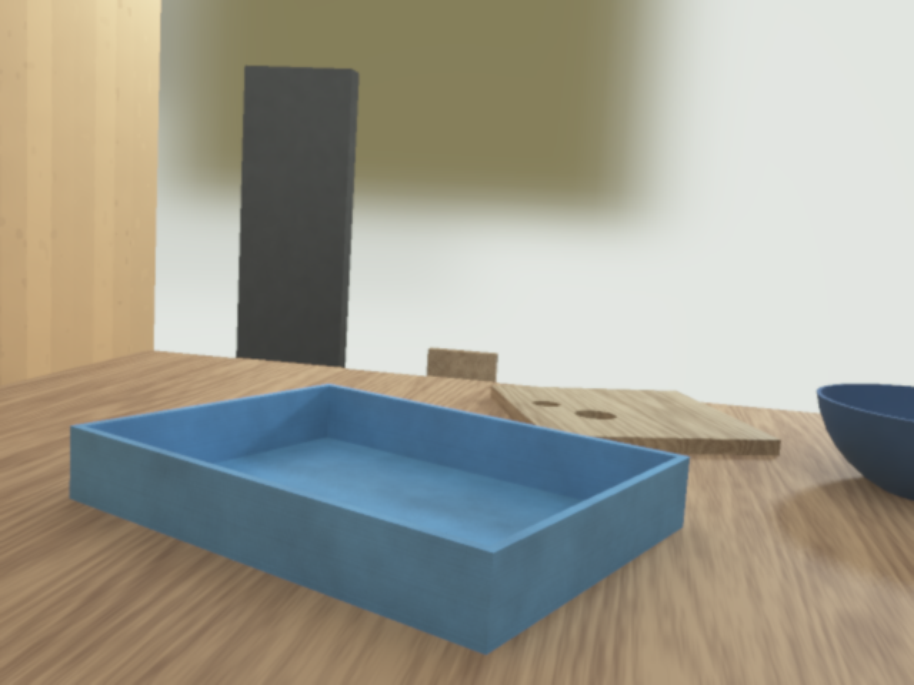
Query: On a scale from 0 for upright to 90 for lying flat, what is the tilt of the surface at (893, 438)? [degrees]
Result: About 20 deg
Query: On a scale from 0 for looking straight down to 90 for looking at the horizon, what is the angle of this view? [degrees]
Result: About 82 deg
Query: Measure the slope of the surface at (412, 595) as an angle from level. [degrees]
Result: About 90 deg
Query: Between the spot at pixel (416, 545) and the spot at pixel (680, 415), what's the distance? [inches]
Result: About 18.9 inches
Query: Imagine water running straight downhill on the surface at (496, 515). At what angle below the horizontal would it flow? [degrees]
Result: About 0 deg
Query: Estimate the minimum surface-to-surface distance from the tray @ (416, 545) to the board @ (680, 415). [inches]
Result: About 3.8 inches
